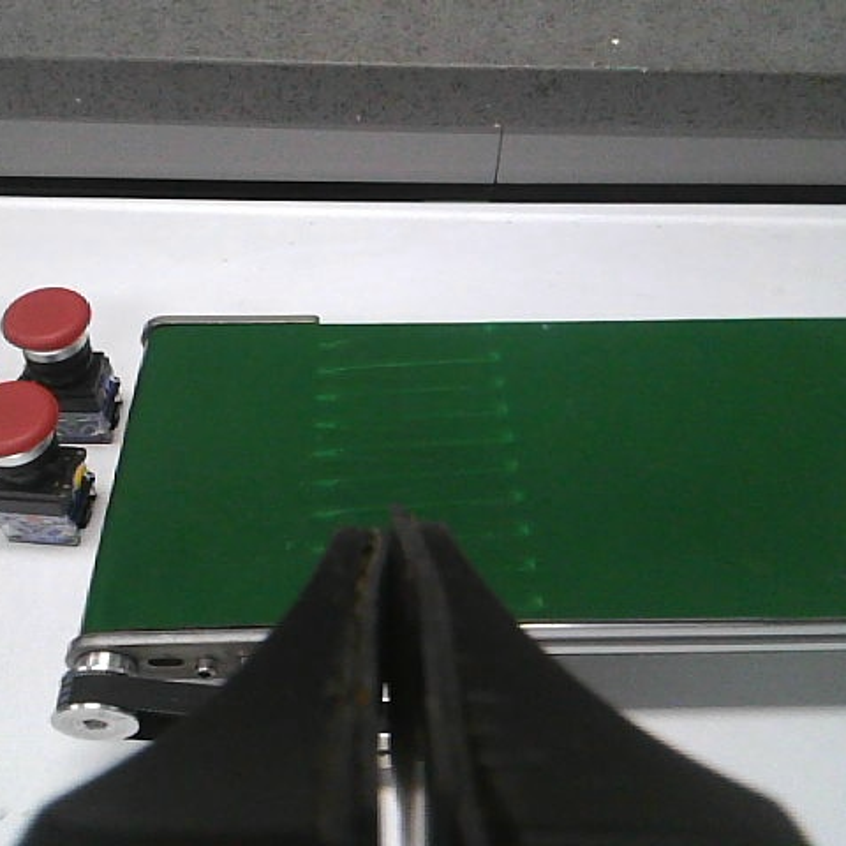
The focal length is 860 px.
Question: Swinging the camera left or right would put the red button at (48, 318) closer to the centre of view. Which is it?
Answer: left

Question: If this photo were flipped horizontally, which side would the red button at (48, 318) be on, right or left?
Answer: right

